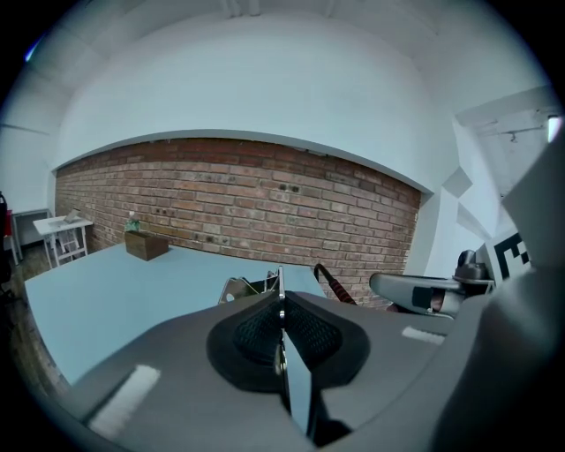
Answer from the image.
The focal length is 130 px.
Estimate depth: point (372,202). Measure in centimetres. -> I'd say 76.5 centimetres.
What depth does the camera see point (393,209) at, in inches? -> 30.9 inches, roughly.
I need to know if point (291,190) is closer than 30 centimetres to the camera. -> No
